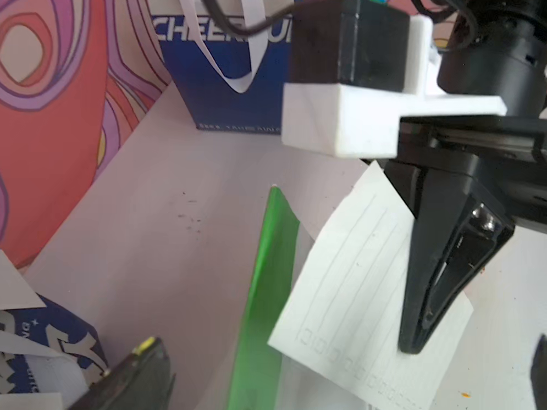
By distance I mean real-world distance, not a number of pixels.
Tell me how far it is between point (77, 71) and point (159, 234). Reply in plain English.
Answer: The distance is about 258 millimetres.
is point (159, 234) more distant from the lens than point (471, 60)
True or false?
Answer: True
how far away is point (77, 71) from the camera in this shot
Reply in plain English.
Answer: 577 millimetres, roughly.
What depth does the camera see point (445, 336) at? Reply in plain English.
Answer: Maybe 196 millimetres.
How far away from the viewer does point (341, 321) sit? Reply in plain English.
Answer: It's roughly 149 millimetres from the lens.
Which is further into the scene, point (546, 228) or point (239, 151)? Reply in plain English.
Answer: Point (239, 151) is the more distant one.
